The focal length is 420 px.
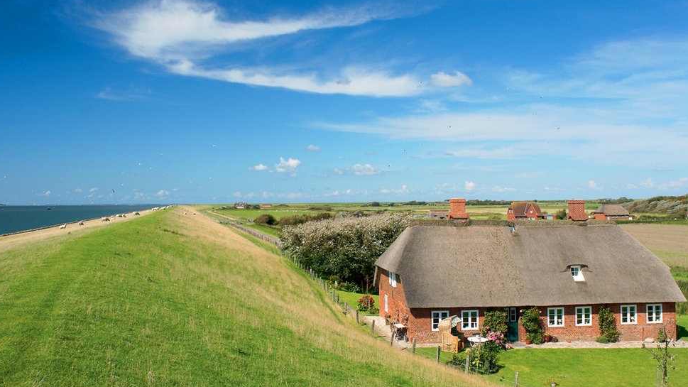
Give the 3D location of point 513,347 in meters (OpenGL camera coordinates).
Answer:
(10.00, -9.11, -24.70)

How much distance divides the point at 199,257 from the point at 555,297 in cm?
2727

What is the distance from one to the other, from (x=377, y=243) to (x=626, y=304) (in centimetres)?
2425

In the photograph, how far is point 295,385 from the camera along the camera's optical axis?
12.8 m

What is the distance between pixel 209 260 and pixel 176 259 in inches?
201

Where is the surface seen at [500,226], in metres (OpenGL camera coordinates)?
(11.12, -2.36, -29.91)

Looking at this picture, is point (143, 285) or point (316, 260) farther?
point (316, 260)

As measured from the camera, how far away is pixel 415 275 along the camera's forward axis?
85.9 feet

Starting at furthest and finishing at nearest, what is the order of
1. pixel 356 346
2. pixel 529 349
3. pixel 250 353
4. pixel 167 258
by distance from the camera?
pixel 167 258 → pixel 529 349 → pixel 356 346 → pixel 250 353

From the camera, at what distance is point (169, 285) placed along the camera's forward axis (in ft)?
74.1

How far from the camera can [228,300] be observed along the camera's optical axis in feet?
76.6

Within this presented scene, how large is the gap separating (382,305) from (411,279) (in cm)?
700

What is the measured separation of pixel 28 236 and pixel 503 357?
45.2 metres

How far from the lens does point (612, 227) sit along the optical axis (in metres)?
30.0

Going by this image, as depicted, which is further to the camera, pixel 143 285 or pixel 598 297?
pixel 598 297

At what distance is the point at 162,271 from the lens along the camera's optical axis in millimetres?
25525

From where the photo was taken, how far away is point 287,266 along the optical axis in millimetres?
49615

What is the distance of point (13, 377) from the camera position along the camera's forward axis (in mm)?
9580

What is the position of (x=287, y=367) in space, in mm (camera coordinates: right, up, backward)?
(-1952, -5974, -14204)

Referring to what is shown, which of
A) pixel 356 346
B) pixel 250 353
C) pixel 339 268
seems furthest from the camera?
pixel 339 268

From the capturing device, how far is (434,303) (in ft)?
81.4

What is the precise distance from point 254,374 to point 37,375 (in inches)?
224

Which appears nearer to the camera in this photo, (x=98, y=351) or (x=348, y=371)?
(x=98, y=351)
